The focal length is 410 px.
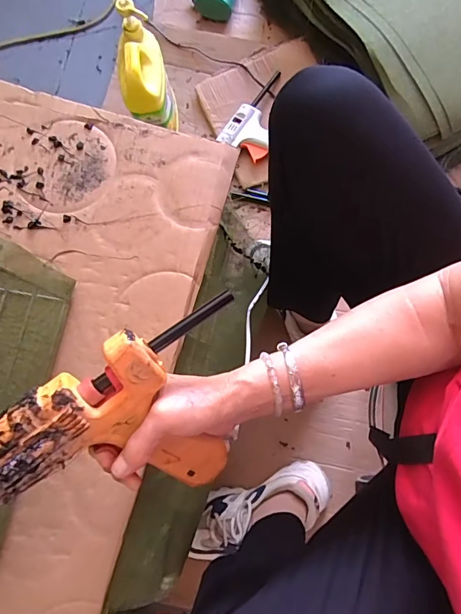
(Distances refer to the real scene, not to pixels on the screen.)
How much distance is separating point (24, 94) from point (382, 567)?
2.157ft

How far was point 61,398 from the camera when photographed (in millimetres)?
307

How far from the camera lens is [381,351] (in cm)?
34.8

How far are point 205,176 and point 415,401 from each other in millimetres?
331

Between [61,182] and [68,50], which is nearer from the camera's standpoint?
[61,182]

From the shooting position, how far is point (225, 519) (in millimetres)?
664

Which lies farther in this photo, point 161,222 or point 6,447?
point 161,222

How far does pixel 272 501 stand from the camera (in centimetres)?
63.6

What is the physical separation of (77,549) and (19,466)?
0.575 feet

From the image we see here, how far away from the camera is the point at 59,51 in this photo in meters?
0.938

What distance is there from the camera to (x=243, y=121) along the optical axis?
32.23 inches

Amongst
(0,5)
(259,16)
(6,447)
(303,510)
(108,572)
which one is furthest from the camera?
(0,5)

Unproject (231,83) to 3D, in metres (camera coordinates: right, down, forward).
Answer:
(0.006, -0.481, 0.860)

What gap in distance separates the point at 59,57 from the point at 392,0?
0.713 meters

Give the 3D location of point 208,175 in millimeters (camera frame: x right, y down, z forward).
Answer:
(-22, -155, 479)

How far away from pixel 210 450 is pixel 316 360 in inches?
4.73

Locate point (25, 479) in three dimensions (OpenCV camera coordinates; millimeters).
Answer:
(-139, 118, 316)

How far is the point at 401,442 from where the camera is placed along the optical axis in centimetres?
37.8

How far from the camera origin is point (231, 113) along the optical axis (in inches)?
34.08

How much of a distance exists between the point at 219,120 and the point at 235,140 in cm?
7.8

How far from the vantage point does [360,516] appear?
1.479 ft

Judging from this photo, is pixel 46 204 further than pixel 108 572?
Yes

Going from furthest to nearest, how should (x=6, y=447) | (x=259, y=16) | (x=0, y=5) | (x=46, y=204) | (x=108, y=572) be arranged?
(x=0, y=5) → (x=259, y=16) → (x=46, y=204) → (x=108, y=572) → (x=6, y=447)
